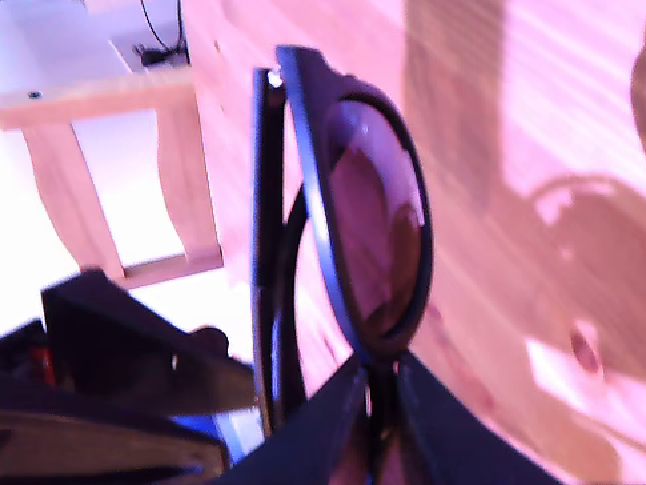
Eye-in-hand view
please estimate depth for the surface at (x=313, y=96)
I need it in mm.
around 107 mm

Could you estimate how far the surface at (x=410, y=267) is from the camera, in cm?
around 13.4 cm

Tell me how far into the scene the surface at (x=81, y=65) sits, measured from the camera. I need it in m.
around 1.333 m

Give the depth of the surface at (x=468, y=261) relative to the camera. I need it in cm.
around 26.9 cm

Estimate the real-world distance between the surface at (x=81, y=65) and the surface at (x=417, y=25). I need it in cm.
around 126.1 cm

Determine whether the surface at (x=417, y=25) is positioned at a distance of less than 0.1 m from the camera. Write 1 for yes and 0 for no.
0

